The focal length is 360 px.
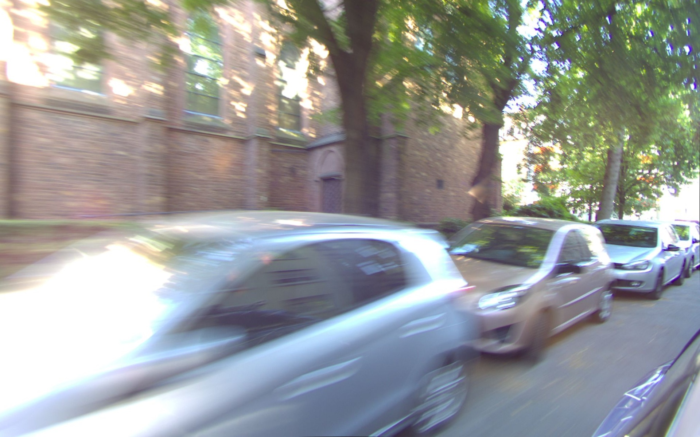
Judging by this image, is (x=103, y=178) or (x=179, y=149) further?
(x=179, y=149)

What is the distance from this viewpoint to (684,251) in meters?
8.19

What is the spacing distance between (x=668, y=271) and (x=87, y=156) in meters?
18.5

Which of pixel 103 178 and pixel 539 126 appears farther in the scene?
pixel 539 126

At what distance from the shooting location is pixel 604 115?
11.4m

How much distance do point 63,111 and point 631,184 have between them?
3469cm

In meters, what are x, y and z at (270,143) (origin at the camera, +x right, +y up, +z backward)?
(-4.05, 3.68, -19.49)

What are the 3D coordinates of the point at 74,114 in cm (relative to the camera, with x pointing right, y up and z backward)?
(-1052, 372, -1407)

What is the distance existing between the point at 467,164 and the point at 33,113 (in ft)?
70.7

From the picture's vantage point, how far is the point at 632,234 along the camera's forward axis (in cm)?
939

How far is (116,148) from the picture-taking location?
14987 mm

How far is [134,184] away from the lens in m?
15.4

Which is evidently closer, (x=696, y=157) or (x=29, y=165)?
(x=29, y=165)

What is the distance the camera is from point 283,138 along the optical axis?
20031 millimetres

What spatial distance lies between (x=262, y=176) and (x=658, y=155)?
25.1 m

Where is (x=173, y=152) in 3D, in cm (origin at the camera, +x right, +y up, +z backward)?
(-779, 270, -1641)

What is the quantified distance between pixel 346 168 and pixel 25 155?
12.6 m

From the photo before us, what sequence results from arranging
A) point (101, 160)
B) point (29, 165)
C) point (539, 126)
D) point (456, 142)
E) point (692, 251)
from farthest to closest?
1. point (456, 142)
2. point (539, 126)
3. point (101, 160)
4. point (29, 165)
5. point (692, 251)

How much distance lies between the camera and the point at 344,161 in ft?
28.1

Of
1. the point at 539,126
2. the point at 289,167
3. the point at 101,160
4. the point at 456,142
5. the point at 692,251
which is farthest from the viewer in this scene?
the point at 456,142

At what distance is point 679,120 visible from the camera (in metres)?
18.9

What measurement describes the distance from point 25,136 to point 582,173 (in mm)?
32428

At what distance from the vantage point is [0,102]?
1187 centimetres
